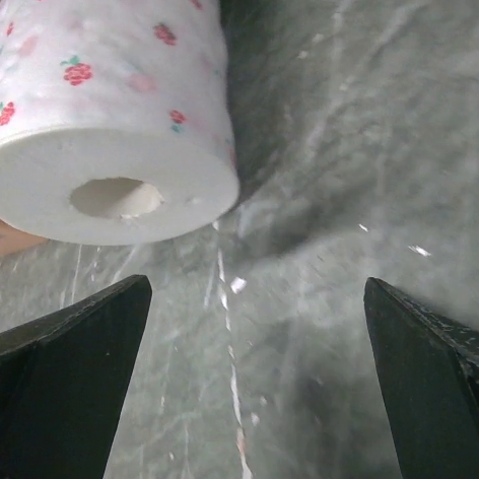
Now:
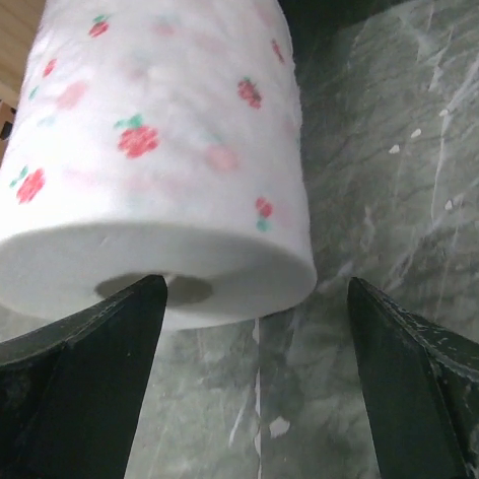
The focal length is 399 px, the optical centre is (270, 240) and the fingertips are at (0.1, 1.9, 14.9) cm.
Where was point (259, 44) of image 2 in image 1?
out of view
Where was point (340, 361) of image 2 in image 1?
[276, 225]
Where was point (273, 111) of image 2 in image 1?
[187, 47]
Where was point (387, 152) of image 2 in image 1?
[296, 58]
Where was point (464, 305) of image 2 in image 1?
[358, 159]
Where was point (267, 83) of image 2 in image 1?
[182, 26]
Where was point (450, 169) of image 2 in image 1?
[342, 59]
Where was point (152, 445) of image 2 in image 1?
[151, 326]
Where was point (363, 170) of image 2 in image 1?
[281, 78]
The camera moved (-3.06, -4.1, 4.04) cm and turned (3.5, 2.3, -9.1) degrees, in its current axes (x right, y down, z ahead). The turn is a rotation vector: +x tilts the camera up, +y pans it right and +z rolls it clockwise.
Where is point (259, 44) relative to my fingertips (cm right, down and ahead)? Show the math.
In image 1: out of view, so can't triangulate
Depth ≈ 13.6 cm
Right of the camera = (x − centre x) × depth ÷ focal length = (259 − 270) × 13.6 ÷ 399 = -0.4 cm
Down from the camera = (y − centre y) × depth ÷ focal length = (44 − 240) × 13.6 ÷ 399 = -6.7 cm
From the fingertips = (right, down, depth) − fingertips = (-0.4, -6.7, 13.6) − (0.1, 1.9, 14.9) = (-0.5, -8.6, -1.3) cm
Would closing now pinch that exact spot? no
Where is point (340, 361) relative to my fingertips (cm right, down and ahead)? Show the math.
In image 1: (276, 225)
Lens distortion: small
Without the rotation = (276, 225) rotated by (-3.5, -2.3, 9.1) degrees = (260, 249)
Shift in y = 249 − 361 = -112 px
Pixels from centre = 249 − 240 = 9 px
Depth = (focal length × move down − pixels from centre × move ahead) ÷ shift = (399 × (-4.1) − 9 × 4.04) ÷ (-112) = (-1635.9 − 36.36) ÷ (-112) = -1672.26 ÷ (-112) = 14.9 cm
Right of the camera = (x − centre x) × depth ÷ focal length = (340 − 270) × 14.9 ÷ 399 = 2.6 cm
Down from the camera = (y − centre y) × depth ÷ focal length = (361 − 240) × 14.9 ÷ 399 = 4.5 cm
From the fingertips = (right, down, depth) − fingertips = (2.6, 4.5, 14.9) − (0.1, 1.9, 14.9) = (2.5, 2.6, 0.0) cm
Would closing now pinch that exact spot? no
